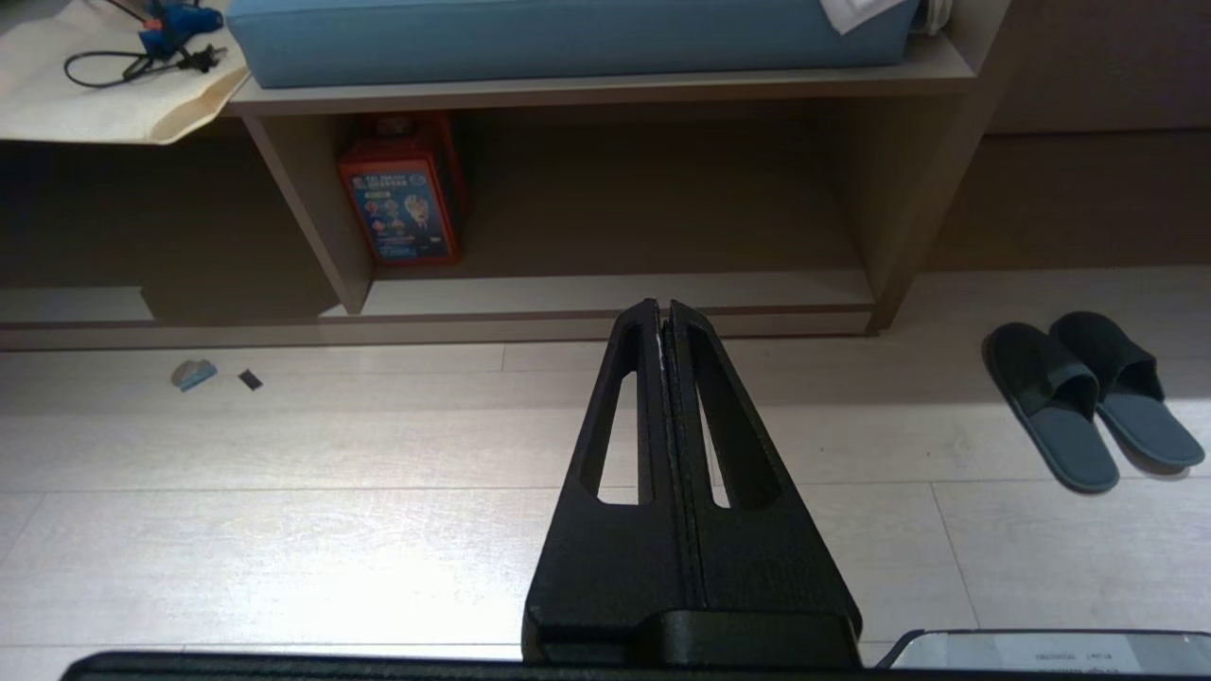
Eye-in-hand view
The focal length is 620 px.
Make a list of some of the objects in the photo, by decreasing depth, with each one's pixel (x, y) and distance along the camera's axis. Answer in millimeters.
1. red box: [405, 192]; 893 mm
2. small black object: [1131, 394]; 863 mm
3. small black object: [1053, 394]; 839 mm
4. black cable: [143, 64]; 701 mm
5. white paper: [38, 101]; 650 mm
6. blue cushion: [284, 43]; 637 mm

